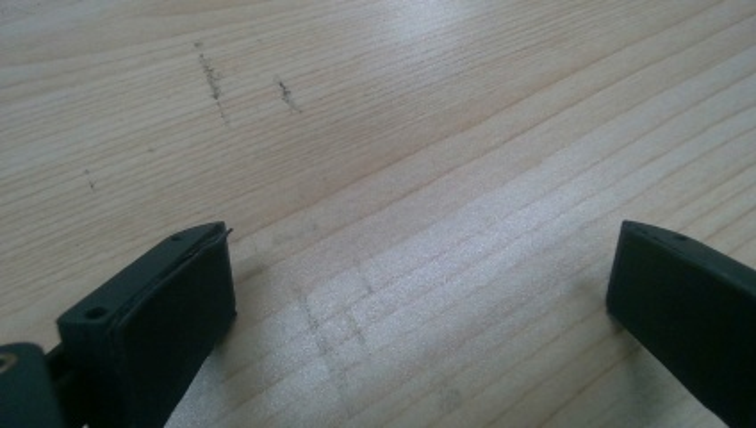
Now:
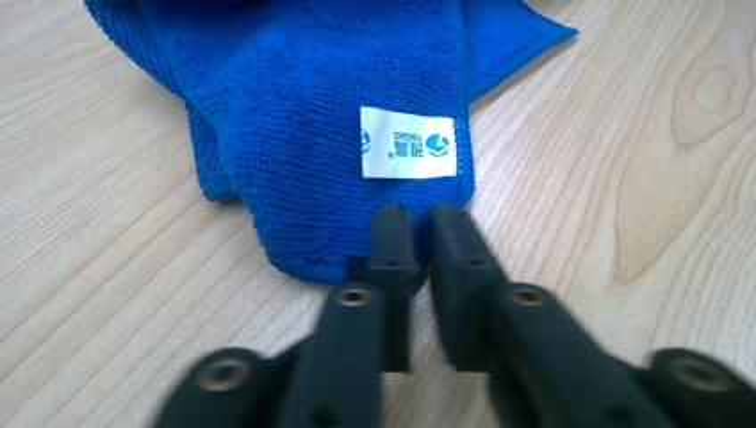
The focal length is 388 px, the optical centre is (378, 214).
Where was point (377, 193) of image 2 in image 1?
out of view
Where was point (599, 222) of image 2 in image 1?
out of view
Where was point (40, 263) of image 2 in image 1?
[526, 58]
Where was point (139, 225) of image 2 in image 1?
[617, 57]
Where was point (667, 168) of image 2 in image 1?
out of view
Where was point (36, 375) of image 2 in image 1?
[546, 142]
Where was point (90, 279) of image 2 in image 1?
[578, 84]
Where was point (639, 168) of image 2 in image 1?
out of view
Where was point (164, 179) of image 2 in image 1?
[635, 26]
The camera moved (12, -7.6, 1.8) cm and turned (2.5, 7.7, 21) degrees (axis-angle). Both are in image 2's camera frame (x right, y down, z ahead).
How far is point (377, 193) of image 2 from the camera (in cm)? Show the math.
Match in image 1: out of view, so can't triangulate
Depth by eye: about 10.0 cm
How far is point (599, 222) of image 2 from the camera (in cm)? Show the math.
Match in image 1: out of view, so can't triangulate
Depth by eye: about 11.8 cm
